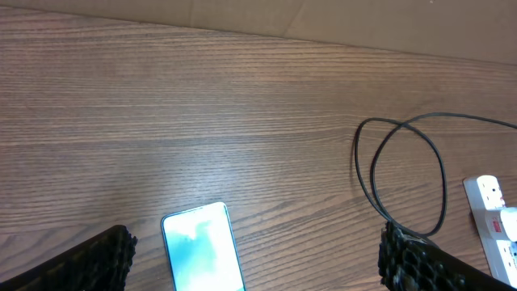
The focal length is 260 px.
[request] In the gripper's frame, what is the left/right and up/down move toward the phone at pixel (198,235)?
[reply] 0.069 m to the left; 0.152 m down.
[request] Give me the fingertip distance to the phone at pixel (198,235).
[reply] About 0.227 m.
